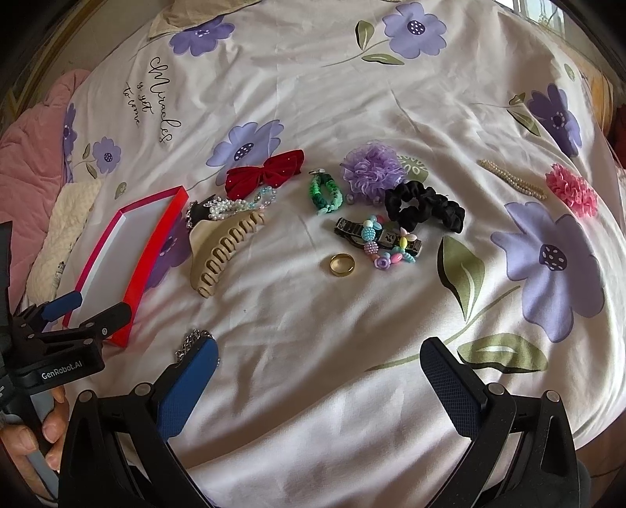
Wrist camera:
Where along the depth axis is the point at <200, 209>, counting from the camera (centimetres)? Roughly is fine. 31
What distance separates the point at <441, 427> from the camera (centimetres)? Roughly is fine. 11
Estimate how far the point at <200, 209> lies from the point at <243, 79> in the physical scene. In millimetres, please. 344
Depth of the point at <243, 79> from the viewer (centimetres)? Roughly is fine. 39
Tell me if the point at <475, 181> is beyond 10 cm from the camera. Yep.
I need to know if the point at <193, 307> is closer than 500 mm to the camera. Yep.
